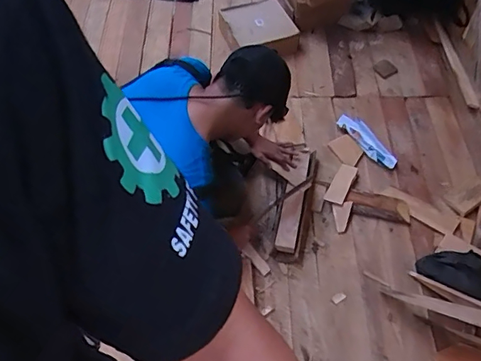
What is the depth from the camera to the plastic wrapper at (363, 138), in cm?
169.8
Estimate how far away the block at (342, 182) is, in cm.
158.6
